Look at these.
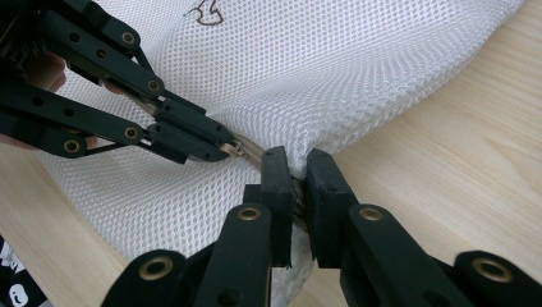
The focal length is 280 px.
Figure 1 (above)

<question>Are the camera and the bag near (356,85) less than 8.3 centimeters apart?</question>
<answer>No</answer>
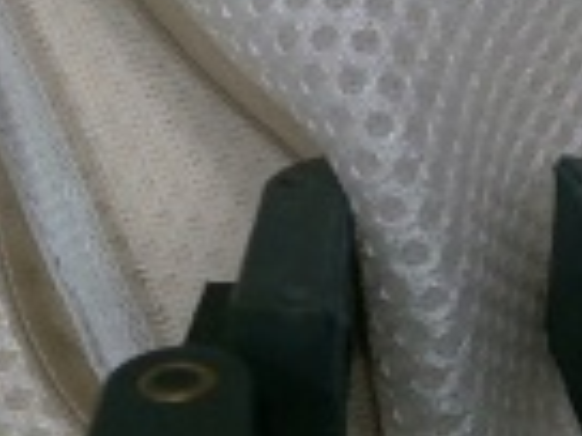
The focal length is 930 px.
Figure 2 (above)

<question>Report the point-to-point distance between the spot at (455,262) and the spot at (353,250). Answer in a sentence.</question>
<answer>As the crow flies, the spot at (455,262) to the spot at (353,250) is 1.3 centimeters.</answer>
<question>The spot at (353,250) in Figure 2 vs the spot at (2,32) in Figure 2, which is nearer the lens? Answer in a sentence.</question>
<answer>Weighing the spot at (353,250) in Figure 2 against the spot at (2,32) in Figure 2 for camera distance, the nearer is the spot at (353,250) in Figure 2.</answer>
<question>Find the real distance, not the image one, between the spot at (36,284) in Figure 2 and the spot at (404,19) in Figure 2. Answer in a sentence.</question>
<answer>Between the spot at (36,284) in Figure 2 and the spot at (404,19) in Figure 2, the distance is 6.0 centimeters.</answer>
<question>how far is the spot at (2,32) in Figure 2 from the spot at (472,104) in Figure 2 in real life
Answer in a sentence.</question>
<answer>The spot at (472,104) in Figure 2 and the spot at (2,32) in Figure 2 sit about 6.7 centimeters from each other.</answer>
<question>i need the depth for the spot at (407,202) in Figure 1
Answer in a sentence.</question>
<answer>Seen from the camera, the spot at (407,202) in Figure 1 lies at a depth of 18.0 centimeters.</answer>
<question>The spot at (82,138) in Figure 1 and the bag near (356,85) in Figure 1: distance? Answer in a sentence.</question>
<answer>In the real scene, the spot at (82,138) in Figure 1 and the bag near (356,85) in Figure 1 are separated by 14.0 centimeters, point to point.</answer>
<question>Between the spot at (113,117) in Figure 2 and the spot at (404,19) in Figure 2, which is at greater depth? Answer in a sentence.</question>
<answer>From the camera's viewpoint, the farther of the spot at (113,117) in Figure 2 and the spot at (404,19) in Figure 2 is the spot at (113,117) in Figure 2.</answer>
